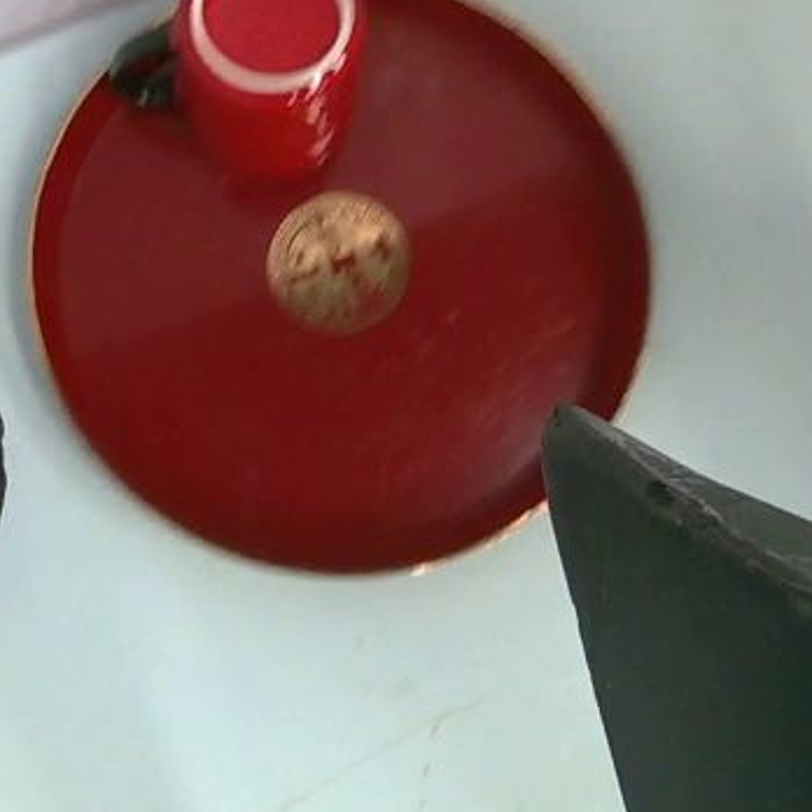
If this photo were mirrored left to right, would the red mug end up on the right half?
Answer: yes
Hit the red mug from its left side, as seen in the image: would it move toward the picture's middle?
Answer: yes
